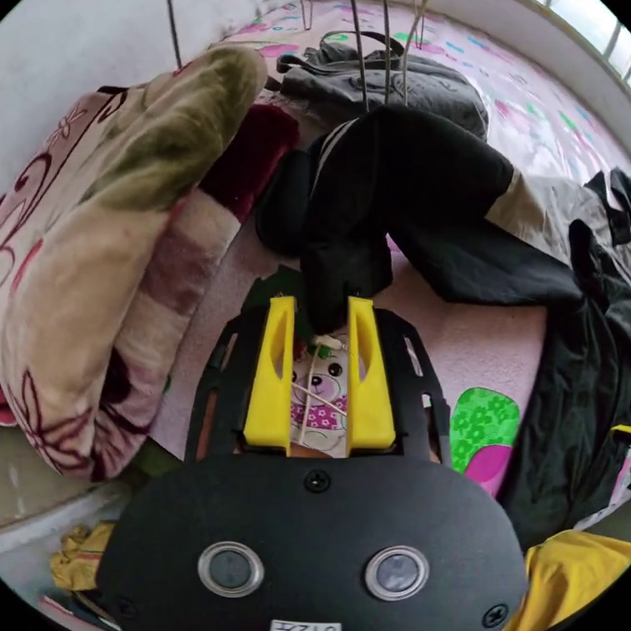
Between pixel <333, 511> and pixel <385, 436>, the object deeper in the scene is pixel <385, 436>.
Looking through the camera, pixel <389, 481> is about five centimetres away.
In the real scene, pixel <389, 481> and pixel <255, 498> are separated by three centimetres, point to point.
The picture puts pixel <218, 493> at a depth of four centimetres.
